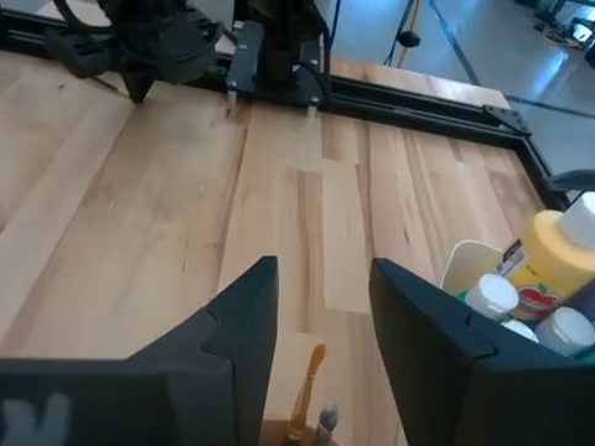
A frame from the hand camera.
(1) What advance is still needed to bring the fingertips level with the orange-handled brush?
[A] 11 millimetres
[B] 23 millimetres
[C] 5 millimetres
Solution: [B] 23 millimetres
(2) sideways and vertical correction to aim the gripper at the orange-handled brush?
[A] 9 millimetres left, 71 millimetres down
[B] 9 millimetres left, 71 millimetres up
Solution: [A] 9 millimetres left, 71 millimetres down
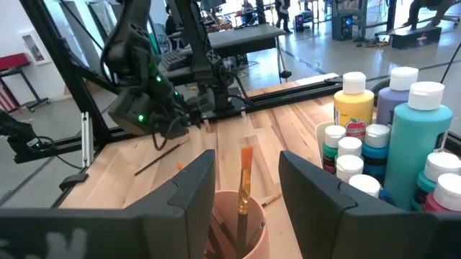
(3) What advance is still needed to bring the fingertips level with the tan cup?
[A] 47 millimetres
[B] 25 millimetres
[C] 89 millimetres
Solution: [C] 89 millimetres
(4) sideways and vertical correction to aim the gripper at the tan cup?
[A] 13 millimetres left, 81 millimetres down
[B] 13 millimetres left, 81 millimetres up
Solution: [A] 13 millimetres left, 81 millimetres down
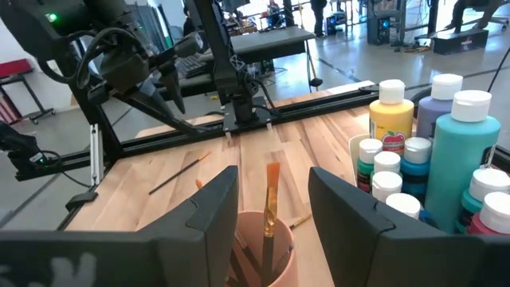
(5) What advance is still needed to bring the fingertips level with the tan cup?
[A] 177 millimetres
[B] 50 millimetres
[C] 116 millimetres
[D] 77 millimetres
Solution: [D] 77 millimetres
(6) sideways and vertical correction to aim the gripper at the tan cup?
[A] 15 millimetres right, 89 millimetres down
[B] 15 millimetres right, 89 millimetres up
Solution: [A] 15 millimetres right, 89 millimetres down
